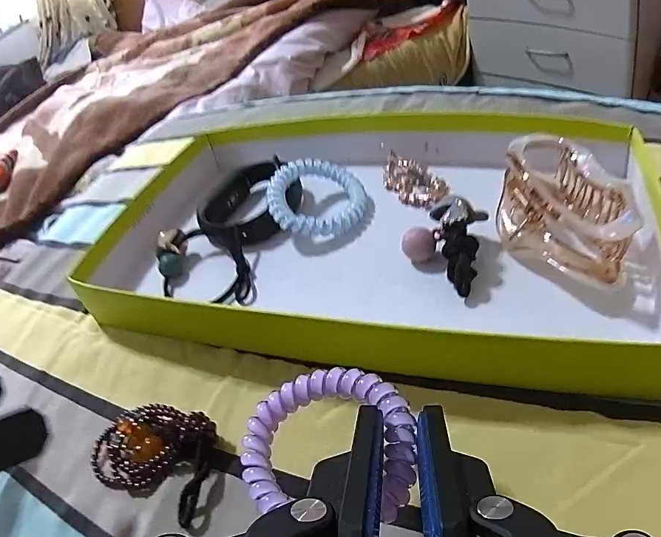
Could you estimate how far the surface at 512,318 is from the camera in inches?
6.5 in
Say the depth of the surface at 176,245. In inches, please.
9.4 in
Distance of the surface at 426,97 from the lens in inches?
13.4 in
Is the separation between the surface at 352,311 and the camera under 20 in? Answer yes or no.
yes
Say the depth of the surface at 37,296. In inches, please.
10.9 in
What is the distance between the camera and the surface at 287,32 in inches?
30.5 in
